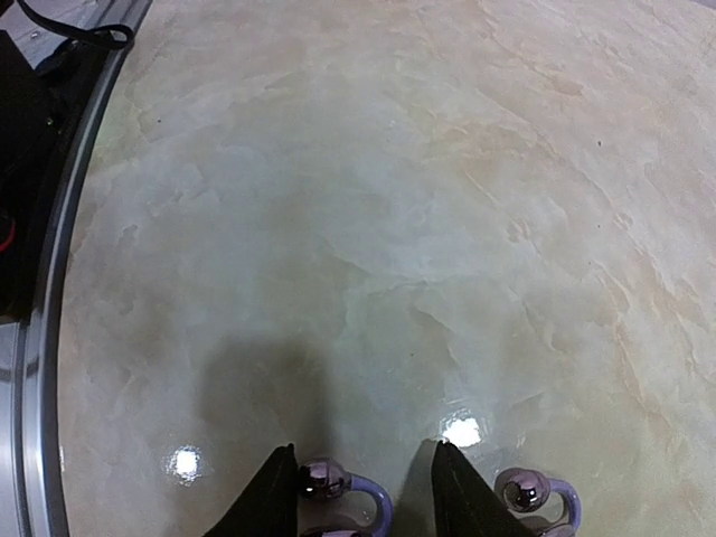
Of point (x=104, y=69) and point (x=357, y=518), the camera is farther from point (x=104, y=69).
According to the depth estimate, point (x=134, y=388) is 10.5 cm from the camera.
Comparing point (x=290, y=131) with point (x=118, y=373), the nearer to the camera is point (x=118, y=373).
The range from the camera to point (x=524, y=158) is 13.8 cm.
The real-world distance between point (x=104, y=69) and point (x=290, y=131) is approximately 14.9 cm.
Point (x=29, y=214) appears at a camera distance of 12.4 cm.
